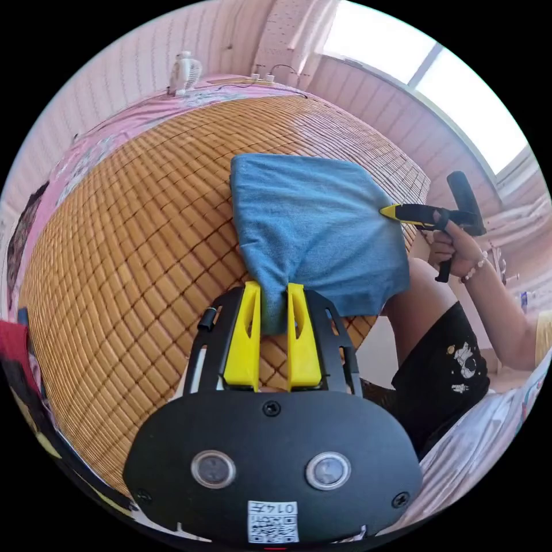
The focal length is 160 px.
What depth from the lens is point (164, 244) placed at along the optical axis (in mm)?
242

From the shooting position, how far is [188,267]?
23.7cm

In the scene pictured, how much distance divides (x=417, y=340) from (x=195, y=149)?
0.740m

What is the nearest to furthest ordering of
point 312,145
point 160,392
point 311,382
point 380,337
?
point 311,382, point 160,392, point 312,145, point 380,337

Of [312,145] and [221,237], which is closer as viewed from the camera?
[221,237]

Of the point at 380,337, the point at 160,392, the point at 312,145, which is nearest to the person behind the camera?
the point at 160,392

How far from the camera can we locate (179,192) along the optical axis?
277 mm

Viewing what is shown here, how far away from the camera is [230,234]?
264mm

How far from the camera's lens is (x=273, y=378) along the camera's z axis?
0.209 metres

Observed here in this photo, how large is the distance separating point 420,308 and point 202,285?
455mm

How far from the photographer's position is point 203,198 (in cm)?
27.9

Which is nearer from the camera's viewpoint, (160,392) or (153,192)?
(160,392)

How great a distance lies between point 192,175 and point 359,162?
0.512 meters

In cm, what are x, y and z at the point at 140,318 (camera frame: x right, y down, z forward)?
(-22.0, 6.0, 19.9)

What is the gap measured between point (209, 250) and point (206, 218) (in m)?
0.070

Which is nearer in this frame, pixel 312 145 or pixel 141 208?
pixel 141 208

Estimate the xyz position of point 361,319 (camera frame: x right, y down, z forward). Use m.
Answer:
(0.145, 0.065, 0.253)

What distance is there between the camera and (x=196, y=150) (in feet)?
1.040

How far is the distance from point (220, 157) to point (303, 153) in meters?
0.229

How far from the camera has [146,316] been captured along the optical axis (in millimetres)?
202

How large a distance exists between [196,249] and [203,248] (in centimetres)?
1.2

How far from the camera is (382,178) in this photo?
1.366 ft

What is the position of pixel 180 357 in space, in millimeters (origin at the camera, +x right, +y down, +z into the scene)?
(-144, 112, 196)
